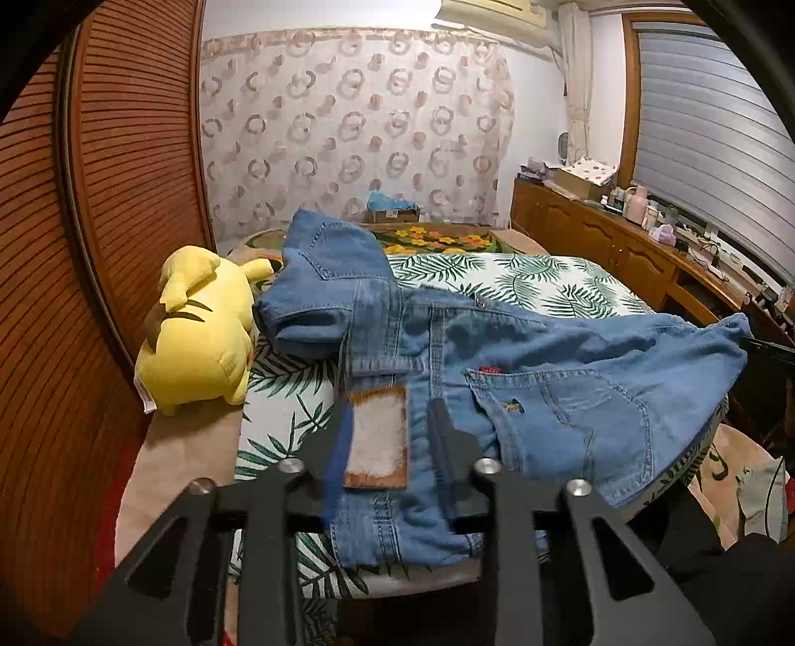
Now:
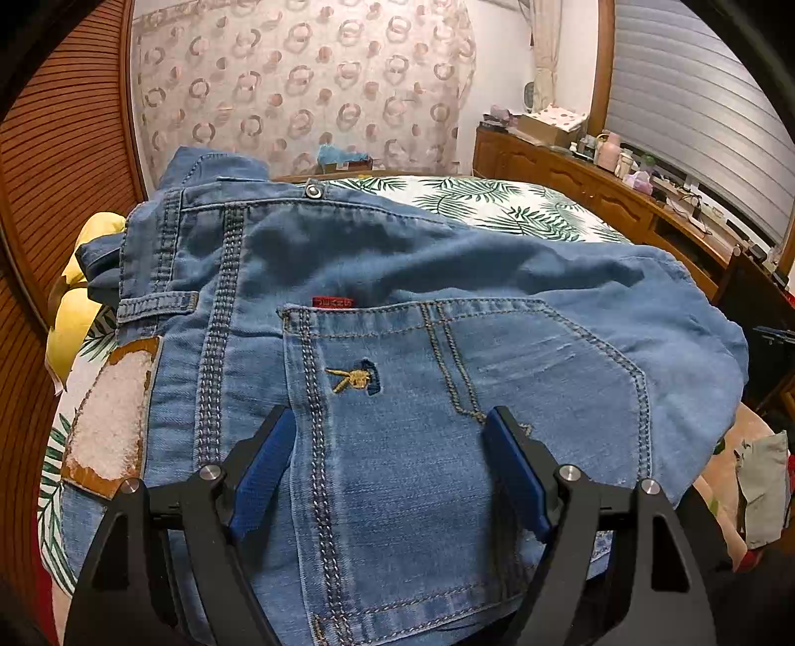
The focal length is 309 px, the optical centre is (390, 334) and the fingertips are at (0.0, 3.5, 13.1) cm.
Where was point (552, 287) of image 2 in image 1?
[597, 358]
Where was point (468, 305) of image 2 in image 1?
[557, 374]
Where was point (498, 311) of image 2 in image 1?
[571, 376]
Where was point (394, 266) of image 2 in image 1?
[518, 349]
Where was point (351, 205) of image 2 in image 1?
[498, 312]
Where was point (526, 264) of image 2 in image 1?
[583, 345]
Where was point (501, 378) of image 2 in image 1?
[577, 409]
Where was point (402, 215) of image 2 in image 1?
[521, 318]
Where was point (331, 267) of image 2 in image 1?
[486, 348]
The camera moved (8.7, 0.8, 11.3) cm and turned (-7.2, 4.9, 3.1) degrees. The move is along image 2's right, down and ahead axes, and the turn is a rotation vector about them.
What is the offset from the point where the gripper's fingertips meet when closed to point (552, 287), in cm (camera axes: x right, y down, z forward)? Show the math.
Same point in image 1: (597, 358)
Lens distortion: too large to triangulate
Depth by eye ≈ 17.2 cm
Right of the camera ≈ 10.1 cm
Down from the camera ≈ -2.9 cm
Offset = (right, down, depth) - fingertips = (10.1, -2.9, 17.2) - (0.0, 3.5, 13.1) = (10.1, -6.4, 4.1) cm
Between the fingers? no
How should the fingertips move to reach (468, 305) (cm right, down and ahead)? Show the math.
Same point in image 1: (557, 374)
Lens distortion: too large to triangulate
Depth by eye ≈ 13.8 cm
Right of the camera = (x - centre x) * depth / focal length = (468 - 390) * 13.8 / 309 = 3.5 cm
Down from the camera = (y - centre y) * depth / focal length = (305 - 334) * 13.8 / 309 = -1.3 cm
Offset = (right, down, depth) - fingertips = (3.5, -1.3, 13.8) - (0.0, 3.5, 13.1) = (3.5, -4.8, 0.7) cm
Between the fingers? no
